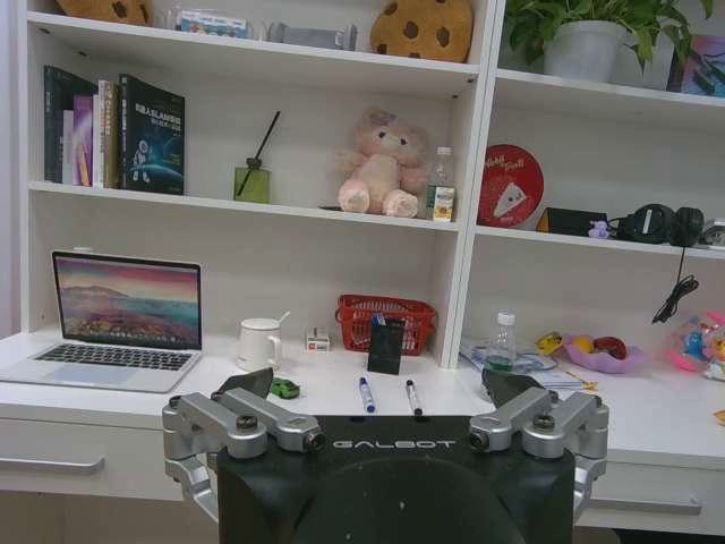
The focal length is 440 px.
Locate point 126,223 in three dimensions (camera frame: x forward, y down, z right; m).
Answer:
(1.201, -0.141, -0.628)

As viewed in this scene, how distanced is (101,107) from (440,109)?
821 mm

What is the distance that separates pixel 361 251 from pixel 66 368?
736mm

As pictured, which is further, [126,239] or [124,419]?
[126,239]

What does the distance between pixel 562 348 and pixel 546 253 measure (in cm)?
28.1

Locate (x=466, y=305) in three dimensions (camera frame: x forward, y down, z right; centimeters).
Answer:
(126.8, 8.5, 31.2)

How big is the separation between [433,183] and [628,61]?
24.77 inches

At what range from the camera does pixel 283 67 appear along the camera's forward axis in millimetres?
1032

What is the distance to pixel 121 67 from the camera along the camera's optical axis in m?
1.12

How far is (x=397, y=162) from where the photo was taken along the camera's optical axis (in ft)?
3.68

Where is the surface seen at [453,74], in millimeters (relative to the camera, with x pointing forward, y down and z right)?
(975, -445, 213)

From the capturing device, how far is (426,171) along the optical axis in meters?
1.13

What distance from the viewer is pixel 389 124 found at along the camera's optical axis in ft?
3.67

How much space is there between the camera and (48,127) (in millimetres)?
986

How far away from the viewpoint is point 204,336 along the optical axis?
111.4cm

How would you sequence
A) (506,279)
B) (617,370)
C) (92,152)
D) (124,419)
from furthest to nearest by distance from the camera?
(506,279) > (617,370) > (92,152) > (124,419)

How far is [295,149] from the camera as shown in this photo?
1190 mm

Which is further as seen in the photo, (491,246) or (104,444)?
(491,246)

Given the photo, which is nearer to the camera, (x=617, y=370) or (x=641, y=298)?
(x=617, y=370)

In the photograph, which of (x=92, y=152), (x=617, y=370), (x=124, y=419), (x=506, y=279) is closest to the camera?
(x=124, y=419)

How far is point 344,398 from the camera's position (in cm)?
83.1

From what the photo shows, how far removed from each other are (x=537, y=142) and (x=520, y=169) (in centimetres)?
12.6

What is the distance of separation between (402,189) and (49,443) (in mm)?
886
